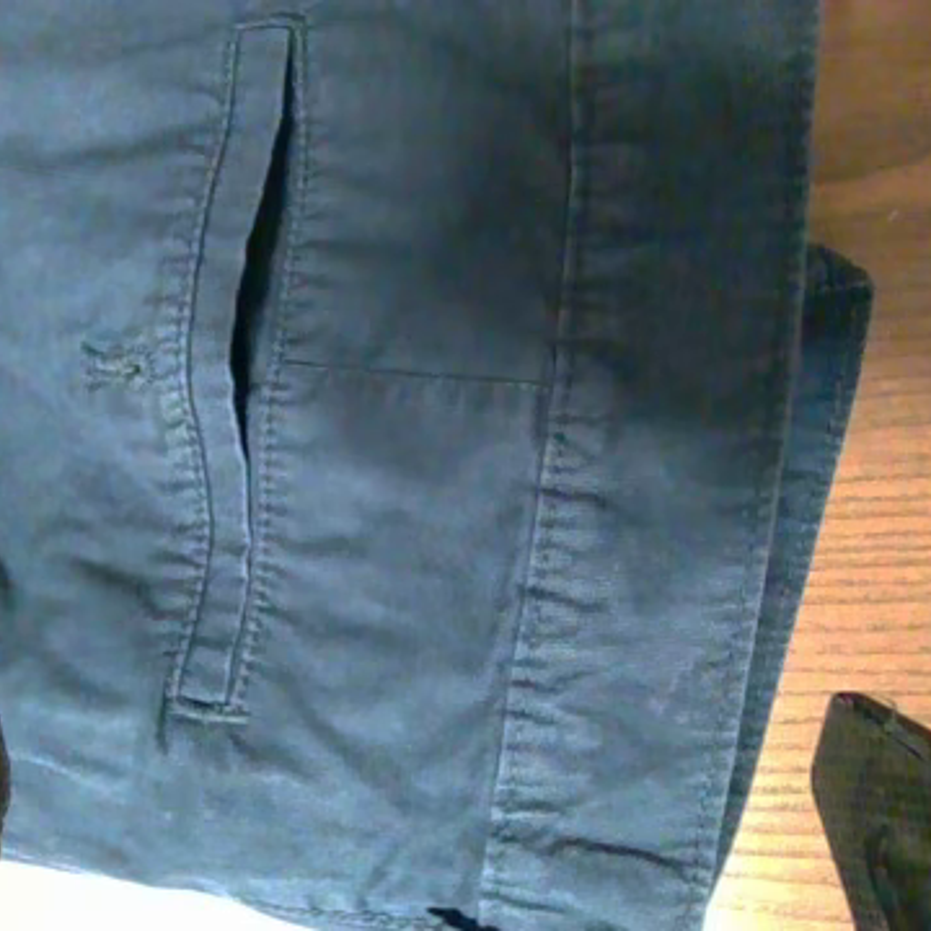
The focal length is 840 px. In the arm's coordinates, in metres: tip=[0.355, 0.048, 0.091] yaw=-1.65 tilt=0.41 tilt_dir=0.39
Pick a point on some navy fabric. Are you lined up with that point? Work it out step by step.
Navy fabric: at (218, 389)
Going straight down, the gripper lands at: (488, 594)
Gap right in the image: about -0.065 m
Gap up in the image: about 0.046 m
Image right, in the arm's axes = (cos(yaw), sin(yaw)) = (cos(-1.65), sin(-1.65)) = (-0.079, -0.997)
Image up, in the arm's axes = (-sin(yaw), cos(yaw)) = (0.997, -0.079)
Move = gap right * image right + gap up * image up = -0.065 * (-0.079, -0.997) + 0.046 * (0.997, -0.079) = (0.051, 0.061) m
Target = tip + move = (0.355, 0.048) + (0.051, 0.061) = (0.406, 0.109) m
Length of the move = sqrt(0.051^2 + 0.061^2) = 0.080 m
Lined up (within 0.02 m)? 0.080 >= 0.02, so no
